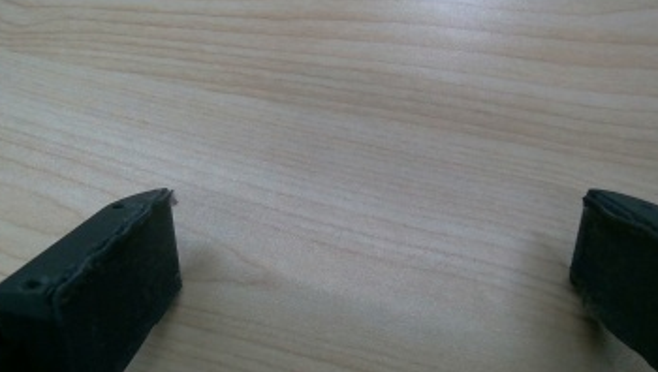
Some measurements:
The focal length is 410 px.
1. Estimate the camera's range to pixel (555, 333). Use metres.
Roughly 0.088 metres from the viewpoint.
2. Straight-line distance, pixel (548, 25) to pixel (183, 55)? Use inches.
Best guess: 4.5 inches.
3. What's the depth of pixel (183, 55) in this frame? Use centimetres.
About 12.6 centimetres from the camera.
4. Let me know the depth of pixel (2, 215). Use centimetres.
It's roughly 10.7 centimetres from the lens.
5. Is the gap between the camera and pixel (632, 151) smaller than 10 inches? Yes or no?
yes
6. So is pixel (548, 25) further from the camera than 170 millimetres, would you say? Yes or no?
no
